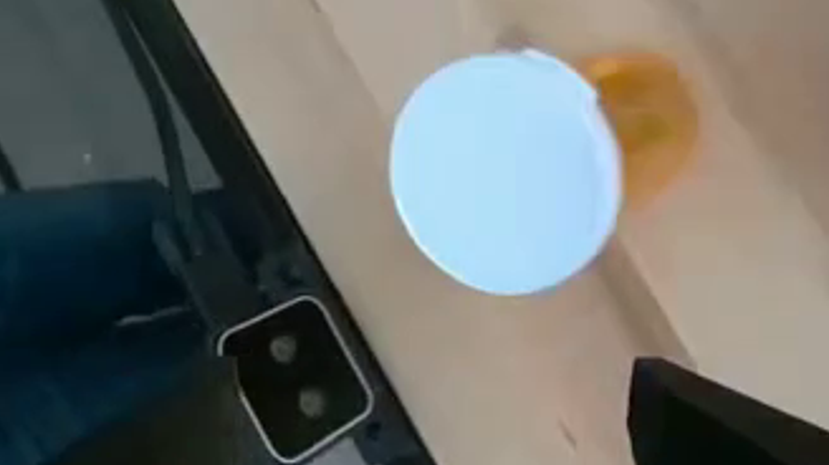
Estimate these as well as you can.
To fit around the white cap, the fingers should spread 4.4 cm.
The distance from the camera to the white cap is 15.0 cm.
